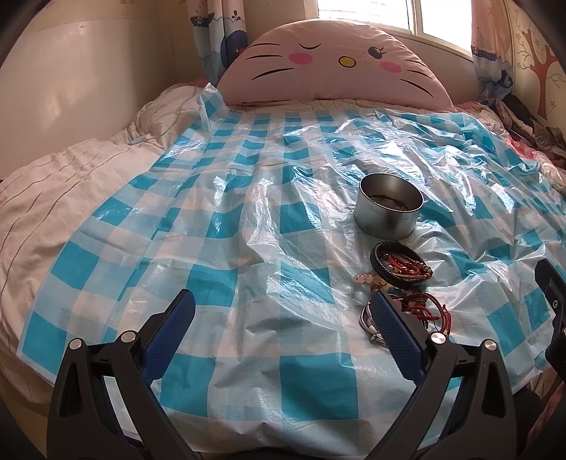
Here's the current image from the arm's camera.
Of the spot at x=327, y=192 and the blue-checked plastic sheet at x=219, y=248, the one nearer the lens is the blue-checked plastic sheet at x=219, y=248.
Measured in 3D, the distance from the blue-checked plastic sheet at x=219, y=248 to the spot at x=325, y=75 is 33 in.
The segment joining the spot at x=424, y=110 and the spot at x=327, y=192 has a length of 30 in.
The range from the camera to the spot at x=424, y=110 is 26 in.
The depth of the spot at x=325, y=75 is 29 in.
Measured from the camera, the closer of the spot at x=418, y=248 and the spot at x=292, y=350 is the spot at x=292, y=350.
